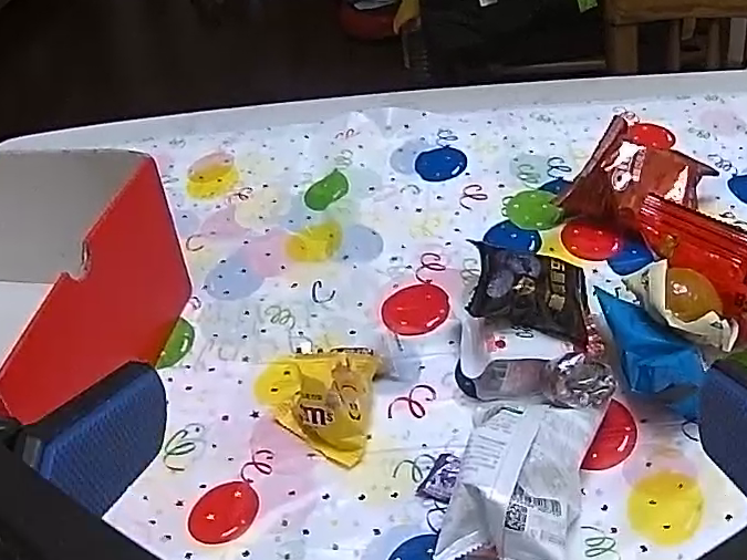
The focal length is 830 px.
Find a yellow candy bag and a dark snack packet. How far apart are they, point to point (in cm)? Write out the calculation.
Yellow candy bag: at (328, 410), depth: about 41.4 cm
Dark snack packet: at (525, 290), depth: about 43.4 cm
Difference across the image: about 11.9 cm
Depth difference = 43.4 - 41.4 = 2.0 cm
Straight-line distance = sqrt(difference across the image^2 + depth difference^2) = sqrt(11.9^2 + 2.0^2) = 12.1 cm
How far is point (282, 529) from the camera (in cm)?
37.5
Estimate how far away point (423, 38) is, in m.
2.158
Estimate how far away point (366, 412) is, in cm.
43.0
